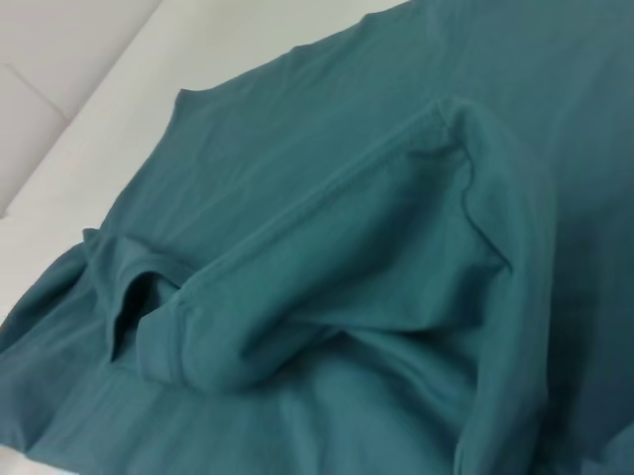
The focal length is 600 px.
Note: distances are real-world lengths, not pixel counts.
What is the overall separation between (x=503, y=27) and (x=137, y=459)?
0.371 meters

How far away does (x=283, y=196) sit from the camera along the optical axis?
0.447m

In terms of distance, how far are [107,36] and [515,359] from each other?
1.047 m

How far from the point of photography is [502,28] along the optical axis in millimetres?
425

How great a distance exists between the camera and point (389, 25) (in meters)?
0.534

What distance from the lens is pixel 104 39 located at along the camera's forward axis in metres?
1.080

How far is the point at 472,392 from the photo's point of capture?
24.8cm

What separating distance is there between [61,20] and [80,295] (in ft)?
2.234

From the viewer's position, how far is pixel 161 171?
2.022ft

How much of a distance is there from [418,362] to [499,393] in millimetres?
43

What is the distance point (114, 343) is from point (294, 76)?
297 mm

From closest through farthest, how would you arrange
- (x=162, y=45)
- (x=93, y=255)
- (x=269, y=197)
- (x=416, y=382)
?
(x=416, y=382) < (x=269, y=197) < (x=93, y=255) < (x=162, y=45)

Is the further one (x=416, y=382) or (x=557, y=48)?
(x=557, y=48)

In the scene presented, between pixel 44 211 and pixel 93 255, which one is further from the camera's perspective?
pixel 44 211

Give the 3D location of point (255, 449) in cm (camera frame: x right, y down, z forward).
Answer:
(-3.4, 10.5, 30.2)

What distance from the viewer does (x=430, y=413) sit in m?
0.253

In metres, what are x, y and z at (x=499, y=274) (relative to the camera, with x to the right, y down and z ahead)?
(0.080, 0.015, 0.271)

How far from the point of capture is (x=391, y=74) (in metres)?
0.475

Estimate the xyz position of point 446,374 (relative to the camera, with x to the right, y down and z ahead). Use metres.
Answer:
(0.053, 0.058, 0.259)

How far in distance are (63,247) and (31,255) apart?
0.240 ft

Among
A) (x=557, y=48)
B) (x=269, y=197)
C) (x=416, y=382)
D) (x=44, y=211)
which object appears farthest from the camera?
(x=44, y=211)

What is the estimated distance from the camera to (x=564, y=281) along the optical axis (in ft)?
0.882

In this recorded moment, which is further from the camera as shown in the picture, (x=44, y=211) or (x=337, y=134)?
(x=44, y=211)
